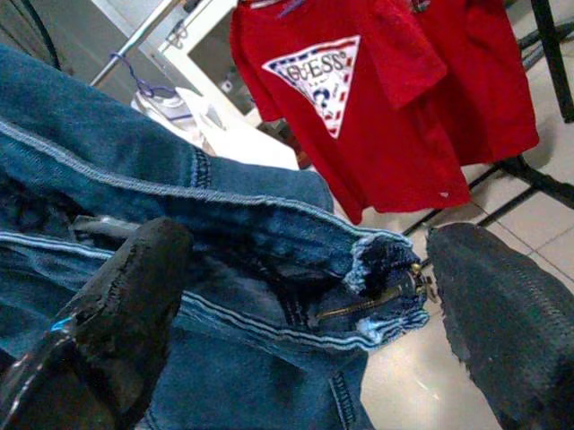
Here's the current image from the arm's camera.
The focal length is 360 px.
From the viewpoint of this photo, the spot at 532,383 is 2.4 inches away.
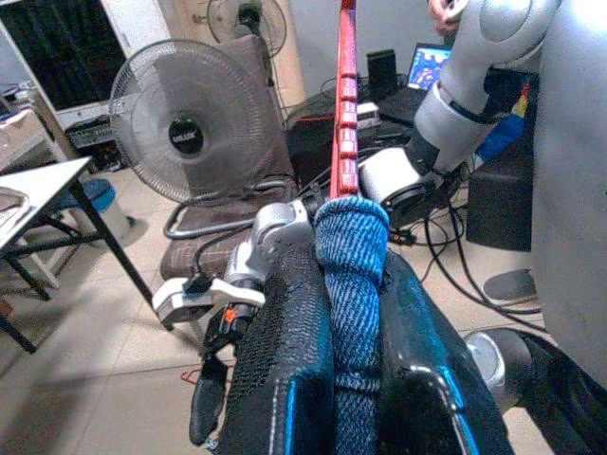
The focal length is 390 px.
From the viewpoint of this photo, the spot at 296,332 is 2.5 inches away.
